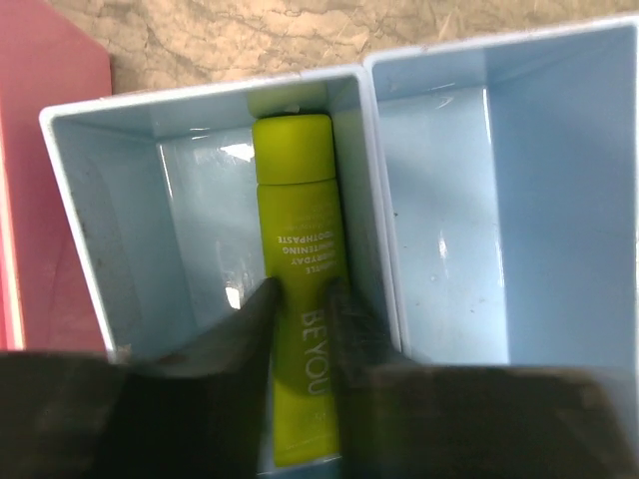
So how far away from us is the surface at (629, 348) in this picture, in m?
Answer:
0.119 m, roughly.
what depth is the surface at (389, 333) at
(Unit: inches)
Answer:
Somewhere near 3.8 in.
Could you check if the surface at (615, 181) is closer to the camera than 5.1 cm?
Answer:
No
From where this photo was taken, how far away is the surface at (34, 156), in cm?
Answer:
It's 9.6 cm away.
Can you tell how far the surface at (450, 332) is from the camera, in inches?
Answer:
The camera is 7.2 in from the surface at (450, 332).
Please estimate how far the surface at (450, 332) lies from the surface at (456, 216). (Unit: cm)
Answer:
About 5.5 cm apart.
